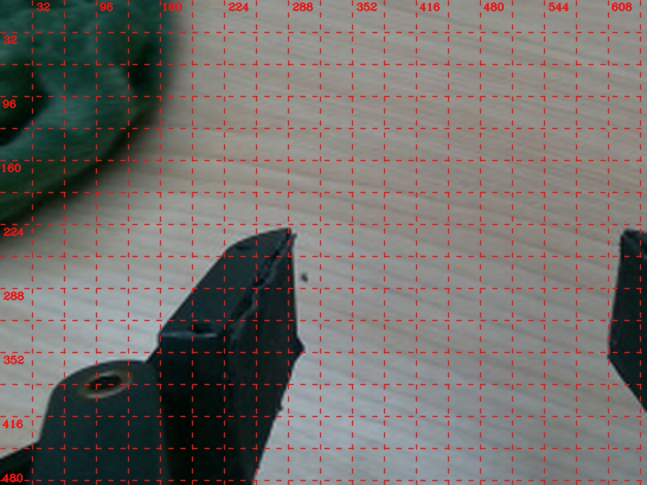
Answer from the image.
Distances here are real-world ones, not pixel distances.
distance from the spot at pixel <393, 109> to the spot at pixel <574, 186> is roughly 7 cm
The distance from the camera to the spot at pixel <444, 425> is 14 cm.
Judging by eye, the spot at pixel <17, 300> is 18 cm from the camera.
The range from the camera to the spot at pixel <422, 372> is 15 cm.
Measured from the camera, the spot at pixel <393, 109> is 21 cm away.
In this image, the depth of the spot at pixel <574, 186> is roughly 17 cm.
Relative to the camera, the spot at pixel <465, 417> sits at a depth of 14 cm.
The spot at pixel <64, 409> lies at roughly 7 cm from the camera.
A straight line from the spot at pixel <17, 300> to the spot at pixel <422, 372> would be 12 cm long.
